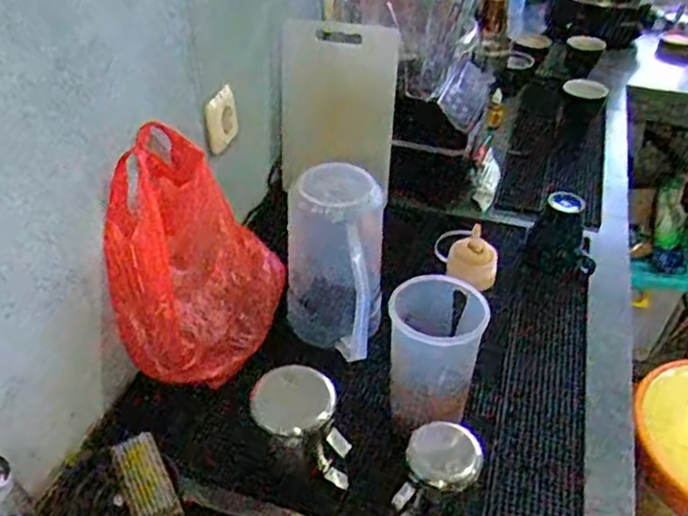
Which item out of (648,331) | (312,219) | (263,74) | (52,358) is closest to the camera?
(52,358)

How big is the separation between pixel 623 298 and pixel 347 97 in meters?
0.57

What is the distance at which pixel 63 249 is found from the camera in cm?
67.7

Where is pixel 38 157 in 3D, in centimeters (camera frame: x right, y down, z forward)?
(-28.7, -9.5, 62.1)

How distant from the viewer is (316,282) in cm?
87.1

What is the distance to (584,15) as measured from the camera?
6.635ft

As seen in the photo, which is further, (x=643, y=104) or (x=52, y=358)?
(x=643, y=104)

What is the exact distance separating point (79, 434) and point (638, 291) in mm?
1824

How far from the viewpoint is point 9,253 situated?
606 millimetres

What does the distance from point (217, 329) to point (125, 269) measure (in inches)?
5.32

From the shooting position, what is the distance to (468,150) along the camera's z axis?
3.862ft

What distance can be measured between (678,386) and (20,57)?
107.0 centimetres

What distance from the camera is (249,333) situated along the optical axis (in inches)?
33.69

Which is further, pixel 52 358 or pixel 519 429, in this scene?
pixel 519 429

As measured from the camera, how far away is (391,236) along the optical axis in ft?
3.71

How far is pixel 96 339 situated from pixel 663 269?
189.8 cm

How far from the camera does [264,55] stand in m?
1.11

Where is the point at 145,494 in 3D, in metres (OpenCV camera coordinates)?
(-0.204, 0.243, 0.680)

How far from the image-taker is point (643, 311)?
6.952ft

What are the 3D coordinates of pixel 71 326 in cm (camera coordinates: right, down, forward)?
(-29.8, 7.5, 72.6)

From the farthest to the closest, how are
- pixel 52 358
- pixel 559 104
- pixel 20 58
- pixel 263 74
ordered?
pixel 559 104, pixel 263 74, pixel 52 358, pixel 20 58

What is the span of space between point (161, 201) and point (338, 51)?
0.48 meters

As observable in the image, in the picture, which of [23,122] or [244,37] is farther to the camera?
[244,37]
